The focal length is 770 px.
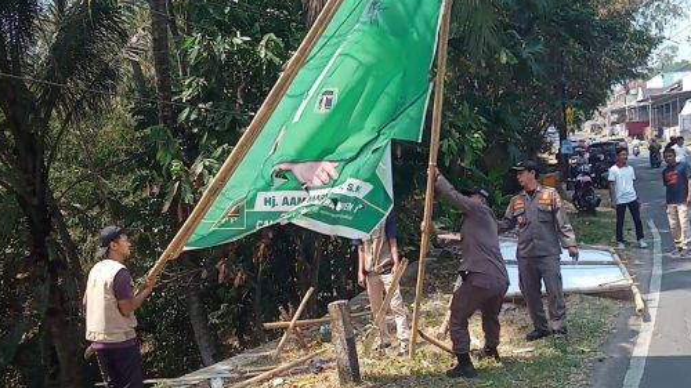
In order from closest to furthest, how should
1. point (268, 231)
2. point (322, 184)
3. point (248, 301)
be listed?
point (322, 184) < point (268, 231) < point (248, 301)

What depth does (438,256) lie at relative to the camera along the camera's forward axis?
44.6 feet

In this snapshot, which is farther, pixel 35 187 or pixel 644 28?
pixel 644 28

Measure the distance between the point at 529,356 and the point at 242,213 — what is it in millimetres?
3213

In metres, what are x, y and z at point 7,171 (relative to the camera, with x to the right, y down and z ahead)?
(-4.50, -0.29, 10.21)

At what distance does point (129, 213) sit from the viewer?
1115 centimetres

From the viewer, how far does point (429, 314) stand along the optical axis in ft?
30.5

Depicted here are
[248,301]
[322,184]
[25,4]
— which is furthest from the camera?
[248,301]

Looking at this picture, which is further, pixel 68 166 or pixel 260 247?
pixel 68 166

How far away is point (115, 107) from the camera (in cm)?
1206

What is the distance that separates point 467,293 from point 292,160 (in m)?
1.98

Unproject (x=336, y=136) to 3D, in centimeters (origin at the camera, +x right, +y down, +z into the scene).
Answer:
(-7, -44, 584)

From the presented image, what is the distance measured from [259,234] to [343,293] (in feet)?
10.0

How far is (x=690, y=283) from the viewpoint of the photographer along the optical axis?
1009cm

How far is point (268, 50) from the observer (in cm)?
1004

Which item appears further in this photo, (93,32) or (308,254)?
(308,254)

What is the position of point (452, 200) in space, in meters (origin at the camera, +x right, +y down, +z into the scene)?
(0.88, 0.06, 6.32)

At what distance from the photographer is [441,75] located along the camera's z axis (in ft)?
19.5

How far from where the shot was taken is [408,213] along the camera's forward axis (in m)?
11.8

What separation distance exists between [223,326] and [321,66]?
329 inches

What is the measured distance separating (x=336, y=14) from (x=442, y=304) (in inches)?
199

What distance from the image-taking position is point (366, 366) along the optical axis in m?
7.07

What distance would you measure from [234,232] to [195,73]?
535 centimetres
